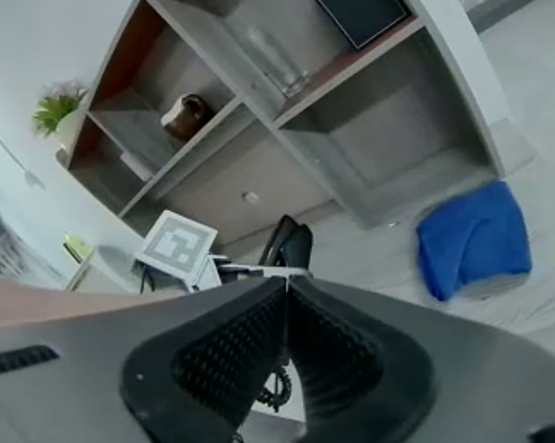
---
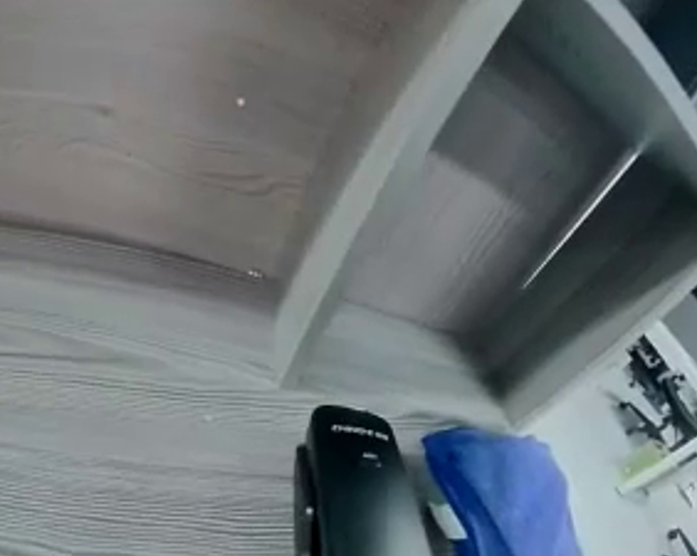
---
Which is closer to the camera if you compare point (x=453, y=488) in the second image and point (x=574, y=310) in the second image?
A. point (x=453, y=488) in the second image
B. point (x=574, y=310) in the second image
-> A.
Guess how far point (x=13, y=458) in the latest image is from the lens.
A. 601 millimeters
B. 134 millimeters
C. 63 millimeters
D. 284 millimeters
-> B.
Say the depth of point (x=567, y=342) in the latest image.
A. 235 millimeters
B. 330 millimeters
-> B.
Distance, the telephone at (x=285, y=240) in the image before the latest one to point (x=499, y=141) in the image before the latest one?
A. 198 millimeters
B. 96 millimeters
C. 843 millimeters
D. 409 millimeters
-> D.
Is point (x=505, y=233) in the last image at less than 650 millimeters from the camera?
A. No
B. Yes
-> B.
